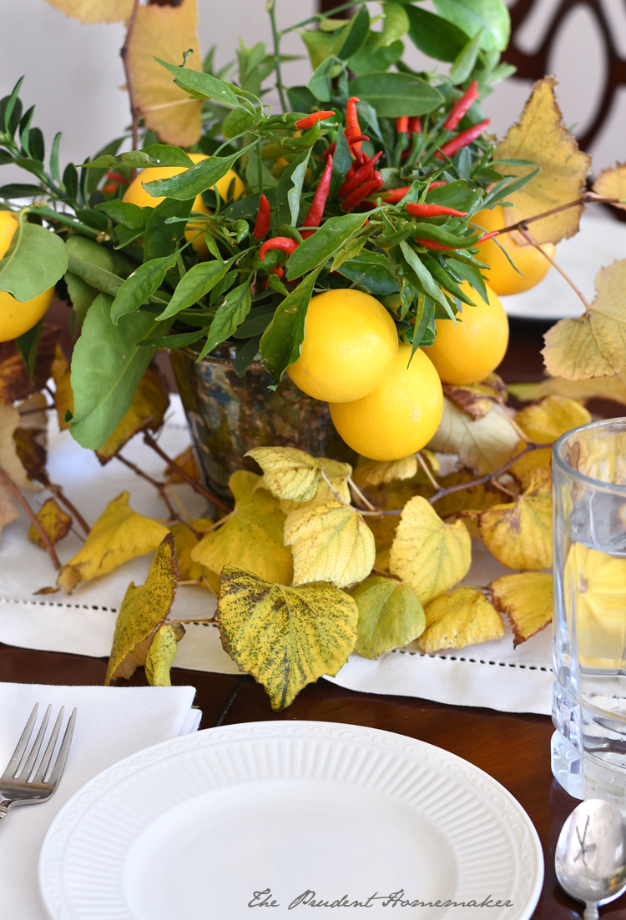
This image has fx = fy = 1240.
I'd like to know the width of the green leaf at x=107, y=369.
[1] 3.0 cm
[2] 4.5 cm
2
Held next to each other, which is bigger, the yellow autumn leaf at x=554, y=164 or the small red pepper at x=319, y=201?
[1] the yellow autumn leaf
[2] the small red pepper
1
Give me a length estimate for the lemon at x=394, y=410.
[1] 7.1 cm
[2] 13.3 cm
1
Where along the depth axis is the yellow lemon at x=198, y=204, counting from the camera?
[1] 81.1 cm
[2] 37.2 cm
1
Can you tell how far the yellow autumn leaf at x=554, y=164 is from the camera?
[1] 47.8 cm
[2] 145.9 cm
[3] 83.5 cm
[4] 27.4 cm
3
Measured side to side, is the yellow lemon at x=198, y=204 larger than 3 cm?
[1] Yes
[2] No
1
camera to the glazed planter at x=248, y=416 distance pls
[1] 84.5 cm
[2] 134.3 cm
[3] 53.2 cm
1
